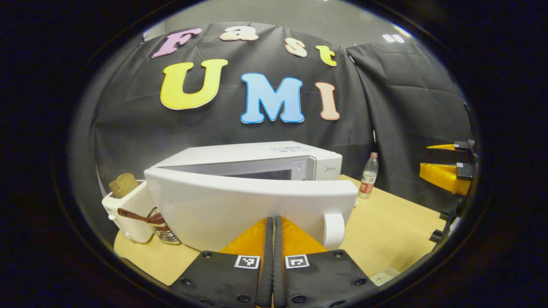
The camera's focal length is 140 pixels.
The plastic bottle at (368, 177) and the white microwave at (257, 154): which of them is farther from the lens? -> The plastic bottle is farther.
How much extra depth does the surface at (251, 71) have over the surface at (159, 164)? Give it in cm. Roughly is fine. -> Approximately 36 cm.
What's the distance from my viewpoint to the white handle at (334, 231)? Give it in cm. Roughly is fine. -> Somewhere near 12 cm.
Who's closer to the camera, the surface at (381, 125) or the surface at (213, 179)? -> It looks like the surface at (213, 179) is nearer.
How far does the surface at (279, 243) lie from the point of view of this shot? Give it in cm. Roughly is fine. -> It's roughly 9 cm from the lens.
